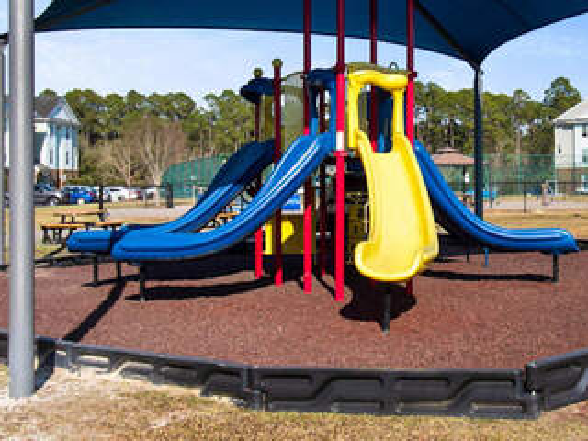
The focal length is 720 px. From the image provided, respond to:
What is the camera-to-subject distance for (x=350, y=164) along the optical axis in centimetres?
1031

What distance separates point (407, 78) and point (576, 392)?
4.52m

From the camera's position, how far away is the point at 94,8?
11981 mm

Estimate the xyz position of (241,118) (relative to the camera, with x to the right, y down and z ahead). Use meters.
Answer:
(-5.52, -11.08, 77.79)

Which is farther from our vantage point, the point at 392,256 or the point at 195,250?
the point at 195,250

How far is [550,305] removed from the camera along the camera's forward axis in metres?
8.58

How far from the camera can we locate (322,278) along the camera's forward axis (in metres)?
10.8

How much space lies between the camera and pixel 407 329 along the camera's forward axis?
24.6 ft

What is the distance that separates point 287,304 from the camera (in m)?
9.03

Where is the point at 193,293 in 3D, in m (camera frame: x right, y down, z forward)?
(-1.35, 0.98, 10.20)

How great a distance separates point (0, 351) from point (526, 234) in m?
6.43

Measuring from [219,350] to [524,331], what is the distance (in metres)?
3.05

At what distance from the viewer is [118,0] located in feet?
40.6

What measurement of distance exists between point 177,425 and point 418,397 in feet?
5.44

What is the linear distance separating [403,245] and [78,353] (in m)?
3.15

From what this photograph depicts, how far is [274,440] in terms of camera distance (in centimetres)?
477

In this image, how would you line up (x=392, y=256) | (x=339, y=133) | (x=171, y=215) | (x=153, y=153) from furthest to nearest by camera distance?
1. (x=153, y=153)
2. (x=171, y=215)
3. (x=339, y=133)
4. (x=392, y=256)

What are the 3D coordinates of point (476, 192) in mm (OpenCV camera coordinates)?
(3743, -579, 14336)

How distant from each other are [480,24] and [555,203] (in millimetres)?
29805

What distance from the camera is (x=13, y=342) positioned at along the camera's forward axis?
5.92 metres

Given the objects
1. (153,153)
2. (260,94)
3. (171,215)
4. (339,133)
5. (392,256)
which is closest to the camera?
(392,256)

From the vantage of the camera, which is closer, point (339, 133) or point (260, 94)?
point (339, 133)

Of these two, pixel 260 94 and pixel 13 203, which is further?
pixel 260 94
